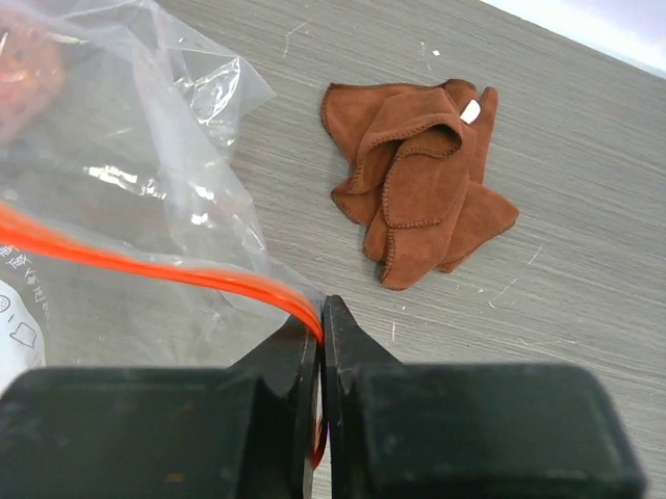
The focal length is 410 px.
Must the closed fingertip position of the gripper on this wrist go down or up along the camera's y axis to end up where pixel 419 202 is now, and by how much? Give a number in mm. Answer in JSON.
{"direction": "up", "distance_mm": 65}

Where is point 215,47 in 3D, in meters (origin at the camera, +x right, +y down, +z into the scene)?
(-0.110, -0.204, 0.401)

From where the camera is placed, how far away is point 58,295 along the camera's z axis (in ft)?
1.073

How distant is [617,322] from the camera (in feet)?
1.449

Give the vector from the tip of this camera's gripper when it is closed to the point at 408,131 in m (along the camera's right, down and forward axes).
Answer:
(0.071, -0.123, 0.199)

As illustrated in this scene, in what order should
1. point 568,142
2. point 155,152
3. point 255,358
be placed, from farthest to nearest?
point 568,142, point 155,152, point 255,358

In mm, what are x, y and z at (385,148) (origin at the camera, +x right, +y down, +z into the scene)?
(52, -95, 365)

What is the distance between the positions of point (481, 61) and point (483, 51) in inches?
0.65

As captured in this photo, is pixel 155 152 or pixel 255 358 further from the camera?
pixel 155 152

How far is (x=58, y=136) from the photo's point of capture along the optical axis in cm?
35.1

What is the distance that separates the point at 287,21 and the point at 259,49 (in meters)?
0.051

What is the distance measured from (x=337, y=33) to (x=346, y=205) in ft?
0.683

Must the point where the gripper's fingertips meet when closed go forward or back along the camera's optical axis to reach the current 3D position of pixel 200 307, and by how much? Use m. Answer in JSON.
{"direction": "forward", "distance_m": 0.201}

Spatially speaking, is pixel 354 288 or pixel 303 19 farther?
pixel 303 19

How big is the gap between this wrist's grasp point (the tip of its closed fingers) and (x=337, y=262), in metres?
0.238

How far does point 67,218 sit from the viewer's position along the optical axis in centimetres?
34.3

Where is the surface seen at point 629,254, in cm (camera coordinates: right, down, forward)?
(34.9, 0.0, 46.8)

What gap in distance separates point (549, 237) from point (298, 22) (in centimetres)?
36.5

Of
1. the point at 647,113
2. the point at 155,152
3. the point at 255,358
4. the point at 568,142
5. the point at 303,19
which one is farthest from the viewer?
the point at 647,113

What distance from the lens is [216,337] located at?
1.137 ft

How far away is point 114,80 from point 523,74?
1.513 ft

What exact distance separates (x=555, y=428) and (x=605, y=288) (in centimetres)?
50.9

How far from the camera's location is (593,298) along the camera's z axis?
442mm

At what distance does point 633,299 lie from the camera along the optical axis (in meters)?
0.454

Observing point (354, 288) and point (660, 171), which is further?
point (660, 171)

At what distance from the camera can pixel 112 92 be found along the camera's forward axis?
0.369m

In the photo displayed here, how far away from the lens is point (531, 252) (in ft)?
1.439
